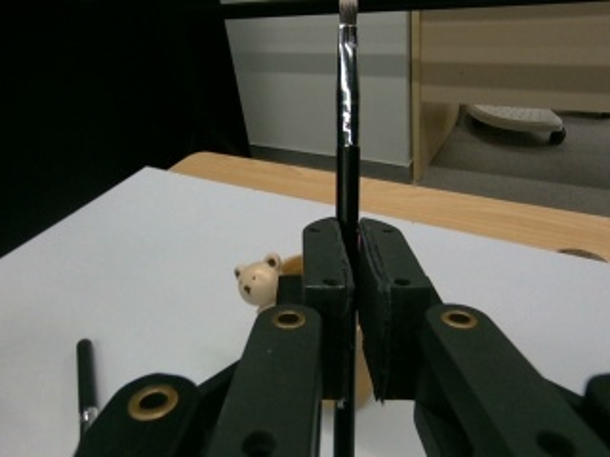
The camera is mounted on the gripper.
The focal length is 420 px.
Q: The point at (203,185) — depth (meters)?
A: 0.539
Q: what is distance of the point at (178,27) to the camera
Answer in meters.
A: 1.315
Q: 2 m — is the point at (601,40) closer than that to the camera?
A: yes
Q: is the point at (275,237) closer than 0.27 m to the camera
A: no
